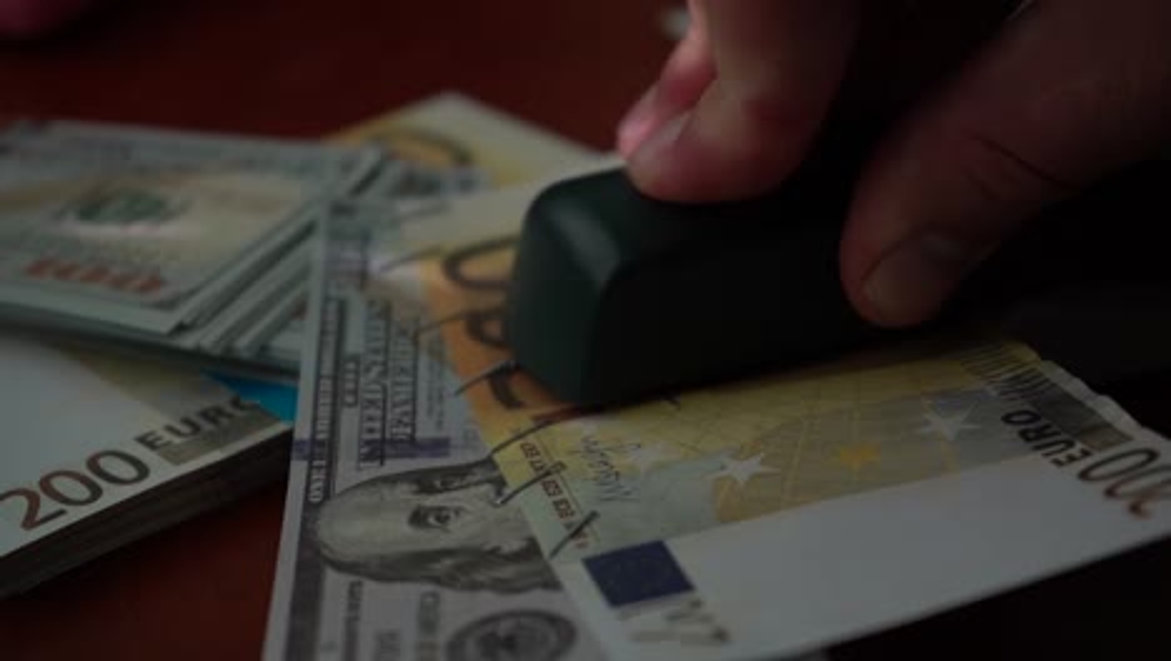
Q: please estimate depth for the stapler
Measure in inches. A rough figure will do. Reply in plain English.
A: The image puts the stapler at a depth of 15 inches.
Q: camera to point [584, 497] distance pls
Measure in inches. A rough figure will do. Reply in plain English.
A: Along the camera's viewing axis, point [584, 497] is 15 inches out.
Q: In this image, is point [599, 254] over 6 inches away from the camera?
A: yes
